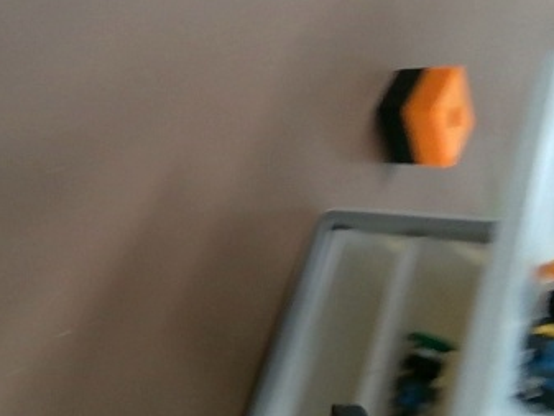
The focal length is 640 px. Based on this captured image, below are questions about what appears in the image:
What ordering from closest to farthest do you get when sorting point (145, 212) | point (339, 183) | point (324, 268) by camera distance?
point (145, 212), point (324, 268), point (339, 183)

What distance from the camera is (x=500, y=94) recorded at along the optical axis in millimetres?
1027

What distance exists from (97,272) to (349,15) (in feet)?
1.193

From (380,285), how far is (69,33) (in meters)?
0.387

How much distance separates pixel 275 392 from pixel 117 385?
168mm

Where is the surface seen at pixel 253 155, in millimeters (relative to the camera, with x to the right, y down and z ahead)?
(-19, -41, 502)

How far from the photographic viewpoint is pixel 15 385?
1.097 feet

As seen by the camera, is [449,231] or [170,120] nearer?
[170,120]

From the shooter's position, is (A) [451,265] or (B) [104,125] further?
(A) [451,265]

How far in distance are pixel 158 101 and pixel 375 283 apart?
305mm

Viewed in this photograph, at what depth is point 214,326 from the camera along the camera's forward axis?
48.0cm

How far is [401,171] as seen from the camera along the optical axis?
74.1 centimetres

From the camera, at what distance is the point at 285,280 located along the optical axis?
55.8 centimetres

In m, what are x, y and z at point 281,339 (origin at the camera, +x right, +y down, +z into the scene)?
(0.003, 0.112, 0.551)

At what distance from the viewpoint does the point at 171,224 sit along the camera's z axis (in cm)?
42.9

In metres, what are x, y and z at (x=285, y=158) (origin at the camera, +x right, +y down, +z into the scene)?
(0.005, -0.041, 0.540)

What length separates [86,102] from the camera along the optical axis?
35.7cm

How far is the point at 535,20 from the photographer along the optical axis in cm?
114.8

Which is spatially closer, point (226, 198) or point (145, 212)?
point (145, 212)

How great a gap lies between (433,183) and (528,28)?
458mm

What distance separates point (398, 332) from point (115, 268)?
0.259m

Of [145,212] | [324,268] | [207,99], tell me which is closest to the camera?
[145,212]

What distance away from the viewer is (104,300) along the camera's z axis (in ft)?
1.261
